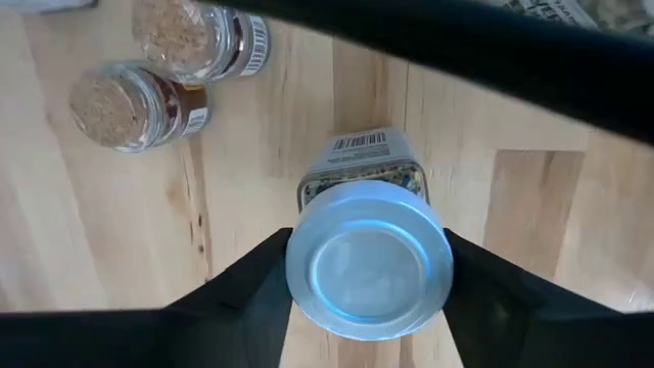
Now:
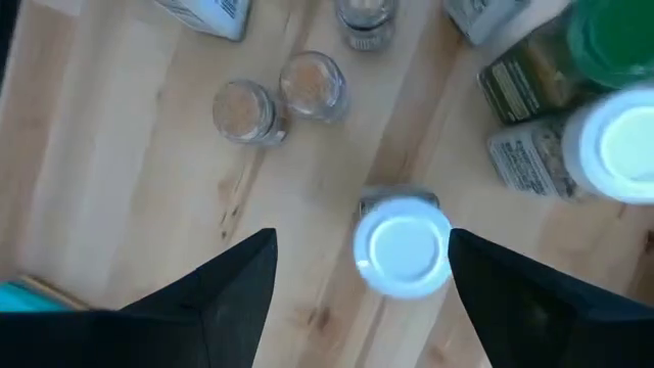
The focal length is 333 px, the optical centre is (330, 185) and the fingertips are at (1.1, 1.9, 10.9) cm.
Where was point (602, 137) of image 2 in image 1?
out of view
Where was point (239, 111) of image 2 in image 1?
[109, 112]
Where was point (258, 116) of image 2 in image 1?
[133, 108]
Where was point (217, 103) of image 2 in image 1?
[77, 113]
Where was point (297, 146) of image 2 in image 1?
[231, 117]
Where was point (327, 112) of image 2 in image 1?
[234, 61]
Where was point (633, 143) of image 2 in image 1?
out of view
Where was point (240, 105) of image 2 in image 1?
[105, 104]
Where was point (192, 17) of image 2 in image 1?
out of view
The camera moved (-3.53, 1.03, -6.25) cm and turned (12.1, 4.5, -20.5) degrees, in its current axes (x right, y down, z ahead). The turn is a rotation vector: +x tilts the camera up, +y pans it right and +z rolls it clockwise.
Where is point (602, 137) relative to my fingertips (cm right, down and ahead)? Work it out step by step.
Match in image 1: out of view, so can't triangulate
Depth ~ 13.1 cm
Right of the camera ~ 10.9 cm
Down from the camera ~ -1.9 cm
Offset = (right, down, depth) - fingertips = (10.9, -1.9, 13.1) - (1.1, 1.9, 10.9) = (9.8, -3.8, 2.2) cm
Between the fingers? no
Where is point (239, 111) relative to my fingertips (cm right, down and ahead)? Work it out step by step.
Match in image 1: (109, 112)
Lens distortion: small
Corrected for the turn = (109, 112) rotated by (-12.1, -4.5, 20.5) degrees = (110, 103)
Disparity in x = 110 - 239 = -129 px
Pixels from centre = 110 - 330 = -220 px
Depth = (focal length * move right - pixels from centre * move ahead) / disparity = (333 * (-3.53) - (-220) * (-6.25)) / (-129) = (-1175.49 - 1375) / (-129) = -2550.49 / (-129) = 19.8 cm
Right of the camera = (x - centre x) * depth / focal length = (239 - 330) * 19.8 / 333 = -5.4 cm
Down from the camera = (y - centre y) * depth / focal length = (111 - 185) * 19.8 / 333 = -4.4 cm
Offset = (right, down, depth) - fingertips = (-5.4, -4.4, 19.8) - (1.1, 1.9, 10.9) = (-6.5, -6.3, 8.9) cm
Between the fingers? no
